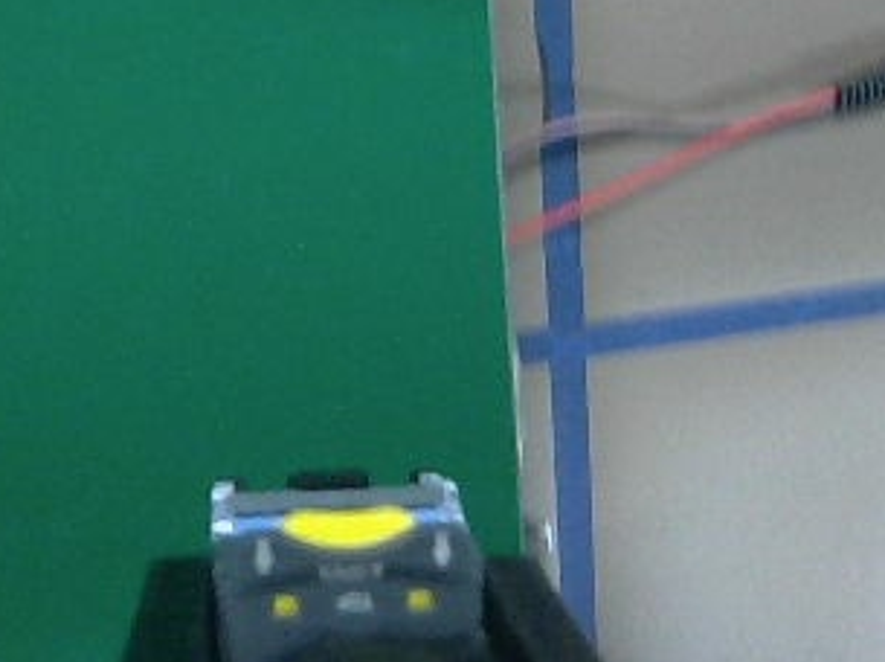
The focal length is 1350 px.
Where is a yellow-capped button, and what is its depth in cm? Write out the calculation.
Pixel: (343, 529)
Edges: (285, 534), (416, 525)
Apparent size = √((416 - 285)² + (534 - 525)²) = 131 px
Real size ≈ 1.4 cm
Depth = focal length × real size / apparent size = 1350 × 1.4 / 131 = 14.4 cm
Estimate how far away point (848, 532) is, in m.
0.377
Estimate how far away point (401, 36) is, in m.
0.263
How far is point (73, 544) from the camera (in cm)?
27.0
